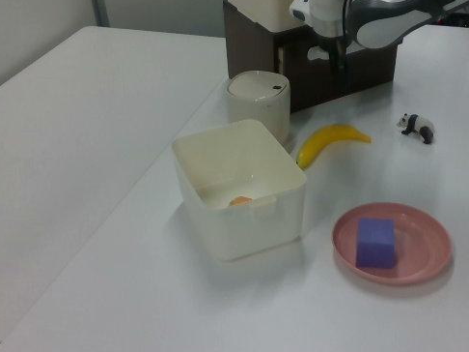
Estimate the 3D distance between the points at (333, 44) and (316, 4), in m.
0.11
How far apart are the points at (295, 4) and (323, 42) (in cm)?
9.1
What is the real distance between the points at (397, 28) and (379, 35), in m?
0.03
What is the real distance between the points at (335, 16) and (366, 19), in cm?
12.6
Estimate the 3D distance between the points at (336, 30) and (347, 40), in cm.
5.8
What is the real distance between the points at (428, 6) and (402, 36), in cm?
7.4
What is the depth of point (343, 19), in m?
1.09
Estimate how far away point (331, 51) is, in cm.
117.9
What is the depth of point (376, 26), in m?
0.96
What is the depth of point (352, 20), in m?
0.98
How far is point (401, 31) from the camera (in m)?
0.97
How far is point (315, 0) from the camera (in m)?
1.06
